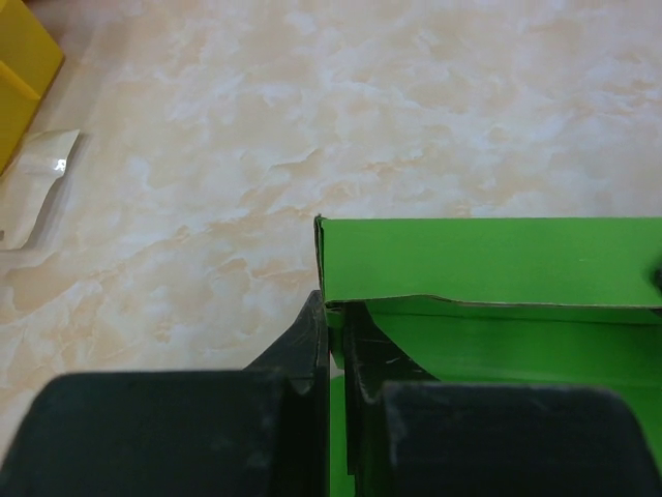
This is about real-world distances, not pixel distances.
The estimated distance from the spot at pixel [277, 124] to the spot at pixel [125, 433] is 21.0 cm.
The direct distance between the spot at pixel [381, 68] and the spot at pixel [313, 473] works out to 21.7 cm.
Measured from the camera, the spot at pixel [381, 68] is 22.9 cm away.
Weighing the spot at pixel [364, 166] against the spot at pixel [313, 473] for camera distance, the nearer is the spot at pixel [313, 473].
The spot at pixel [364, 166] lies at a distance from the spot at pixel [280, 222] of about 5.1 cm.
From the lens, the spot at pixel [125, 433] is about 3.1 cm away.
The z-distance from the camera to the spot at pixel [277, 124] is 22.3 cm.
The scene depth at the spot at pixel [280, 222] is 19.9 cm.
